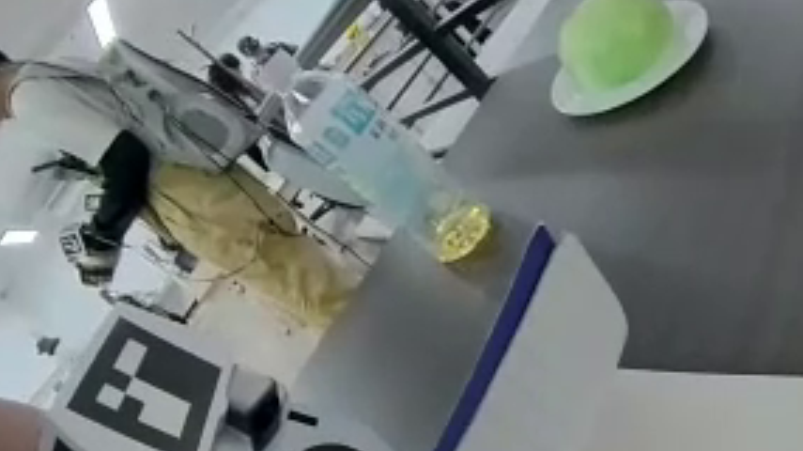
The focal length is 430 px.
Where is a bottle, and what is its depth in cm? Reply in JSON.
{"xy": [345, 133], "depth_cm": 29.0}
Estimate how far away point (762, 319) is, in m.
0.147
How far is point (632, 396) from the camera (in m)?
0.178
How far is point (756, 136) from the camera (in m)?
0.190
